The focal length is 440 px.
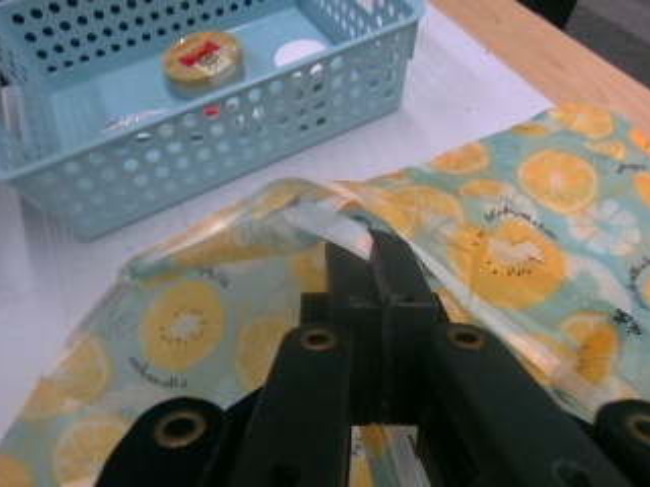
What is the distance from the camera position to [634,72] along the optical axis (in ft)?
4.19

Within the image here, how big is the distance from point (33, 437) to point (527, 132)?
0.37 m

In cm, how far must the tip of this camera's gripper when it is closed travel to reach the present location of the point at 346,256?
0.4

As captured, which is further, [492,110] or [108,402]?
[492,110]

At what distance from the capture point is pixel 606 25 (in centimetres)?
139.6

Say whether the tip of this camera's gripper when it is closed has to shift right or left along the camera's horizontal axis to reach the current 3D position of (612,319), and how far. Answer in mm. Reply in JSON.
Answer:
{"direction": "right", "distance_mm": 156}

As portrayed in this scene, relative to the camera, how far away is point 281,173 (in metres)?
0.34

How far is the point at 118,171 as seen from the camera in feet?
0.92

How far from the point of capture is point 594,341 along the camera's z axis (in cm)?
24.6

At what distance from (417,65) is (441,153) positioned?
4.17 inches

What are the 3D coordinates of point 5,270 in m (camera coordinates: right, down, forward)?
(-0.229, 0.020, 0.314)

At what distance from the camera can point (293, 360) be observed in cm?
6.7

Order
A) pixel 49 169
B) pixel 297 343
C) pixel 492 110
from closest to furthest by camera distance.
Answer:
pixel 297 343
pixel 49 169
pixel 492 110

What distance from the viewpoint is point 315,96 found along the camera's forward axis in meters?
0.31

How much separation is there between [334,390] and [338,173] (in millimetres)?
285

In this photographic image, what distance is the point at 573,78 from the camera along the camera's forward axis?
0.40m

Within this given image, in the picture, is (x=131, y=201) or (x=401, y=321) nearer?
(x=401, y=321)

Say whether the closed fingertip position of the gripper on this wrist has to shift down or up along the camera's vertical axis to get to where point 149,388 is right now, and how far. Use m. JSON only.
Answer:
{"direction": "down", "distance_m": 0.073}

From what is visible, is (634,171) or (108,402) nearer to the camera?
(108,402)

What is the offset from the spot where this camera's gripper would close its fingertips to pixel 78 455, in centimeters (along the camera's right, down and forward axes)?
(-13.3, 10.1, 10.9)

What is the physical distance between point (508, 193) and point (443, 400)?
271 millimetres

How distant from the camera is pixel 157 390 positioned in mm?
240

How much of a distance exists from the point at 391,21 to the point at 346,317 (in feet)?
1.01

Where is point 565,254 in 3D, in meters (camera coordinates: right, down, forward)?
(0.153, 0.007, 0.279)

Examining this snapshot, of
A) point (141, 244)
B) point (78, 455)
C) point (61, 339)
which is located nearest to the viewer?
point (78, 455)

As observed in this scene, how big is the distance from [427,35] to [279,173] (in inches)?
8.31

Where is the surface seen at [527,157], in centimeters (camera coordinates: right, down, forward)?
(14.7, -6.3, 32.0)
